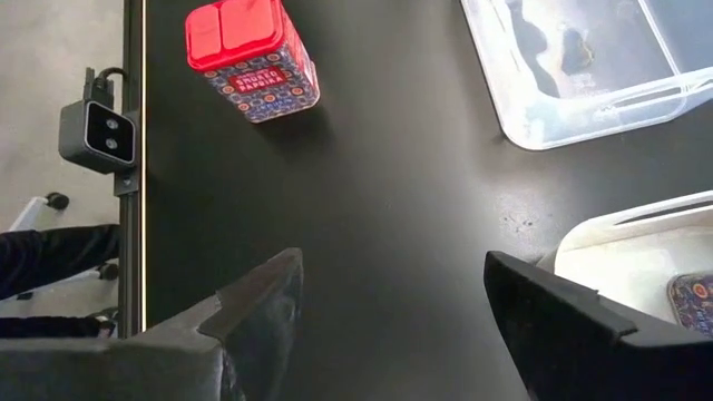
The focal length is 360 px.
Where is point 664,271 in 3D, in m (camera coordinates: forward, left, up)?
(0.216, -0.183, -0.040)

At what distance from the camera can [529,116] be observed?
21.3 cm

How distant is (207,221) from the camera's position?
0.289 m

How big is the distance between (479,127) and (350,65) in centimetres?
11.9

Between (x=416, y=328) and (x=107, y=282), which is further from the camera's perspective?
(x=107, y=282)

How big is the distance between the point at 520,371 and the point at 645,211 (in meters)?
0.124

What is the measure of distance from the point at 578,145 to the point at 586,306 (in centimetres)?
21.7

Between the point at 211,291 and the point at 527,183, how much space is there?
0.244 m

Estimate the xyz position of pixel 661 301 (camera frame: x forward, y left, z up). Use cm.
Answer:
(21.3, -17.9, -5.7)

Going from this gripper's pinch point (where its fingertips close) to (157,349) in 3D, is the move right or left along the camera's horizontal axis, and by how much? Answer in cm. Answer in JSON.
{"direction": "left", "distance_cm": 3.5}

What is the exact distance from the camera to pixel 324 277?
25.8cm

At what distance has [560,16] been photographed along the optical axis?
0.274 meters

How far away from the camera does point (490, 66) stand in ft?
0.899

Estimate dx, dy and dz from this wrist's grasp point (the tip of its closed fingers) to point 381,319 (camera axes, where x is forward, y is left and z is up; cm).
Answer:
(13.4, -0.3, -5.8)

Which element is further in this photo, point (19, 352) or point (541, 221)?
point (541, 221)

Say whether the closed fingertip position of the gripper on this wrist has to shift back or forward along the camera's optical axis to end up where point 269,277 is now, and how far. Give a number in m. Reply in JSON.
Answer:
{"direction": "back", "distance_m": 0.026}

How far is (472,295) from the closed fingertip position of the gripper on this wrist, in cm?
14.7

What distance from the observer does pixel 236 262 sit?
27.5 cm

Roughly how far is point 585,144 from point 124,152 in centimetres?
35.4

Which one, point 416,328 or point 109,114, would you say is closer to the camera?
point 416,328

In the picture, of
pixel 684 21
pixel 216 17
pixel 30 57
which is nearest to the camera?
pixel 216 17

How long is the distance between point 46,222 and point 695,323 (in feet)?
5.669

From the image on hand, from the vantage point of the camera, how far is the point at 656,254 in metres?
0.219

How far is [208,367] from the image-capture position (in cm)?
5.4

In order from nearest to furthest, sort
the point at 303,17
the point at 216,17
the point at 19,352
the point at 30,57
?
the point at 19,352 < the point at 216,17 < the point at 303,17 < the point at 30,57

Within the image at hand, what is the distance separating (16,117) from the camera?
1.458m

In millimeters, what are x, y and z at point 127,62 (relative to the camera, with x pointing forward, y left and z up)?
(346, 228, 138)
